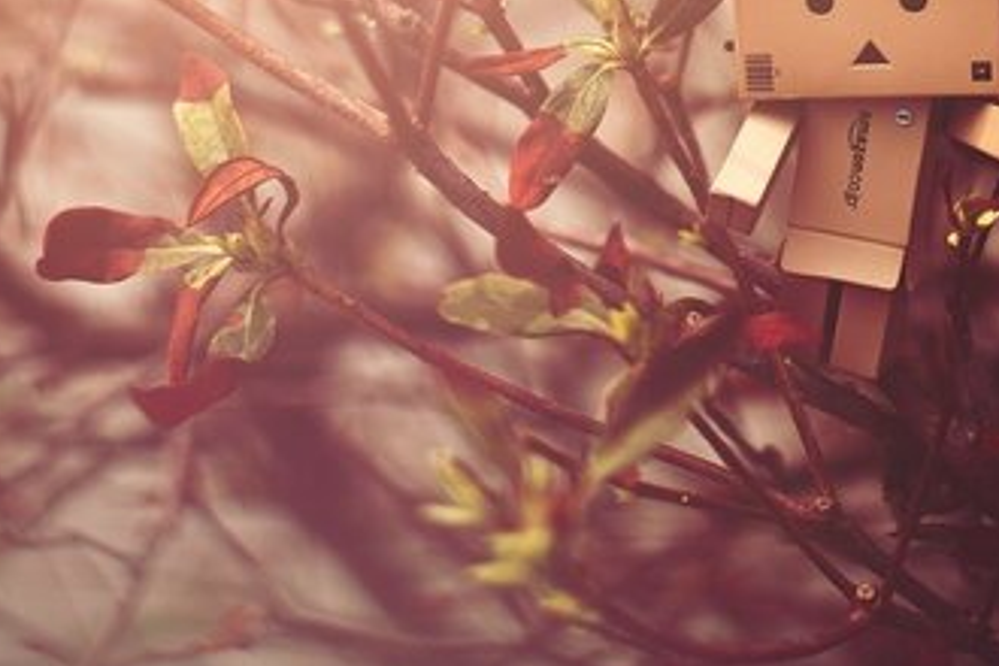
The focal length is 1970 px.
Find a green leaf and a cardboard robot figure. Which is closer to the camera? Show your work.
Green leaf: at (658, 398), depth ≈ 27.3 cm
Cardboard robot figure: at (873, 83), depth ≈ 32.3 cm
Comparison: 27.3 < 32.3
Closer: green leaf
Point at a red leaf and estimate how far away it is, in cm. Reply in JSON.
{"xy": [98, 243], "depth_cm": 30.9}
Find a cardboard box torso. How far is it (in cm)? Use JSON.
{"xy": [855, 189], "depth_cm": 33.5}
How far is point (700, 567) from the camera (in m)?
0.442
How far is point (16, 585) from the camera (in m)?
0.444
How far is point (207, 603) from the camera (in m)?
0.436
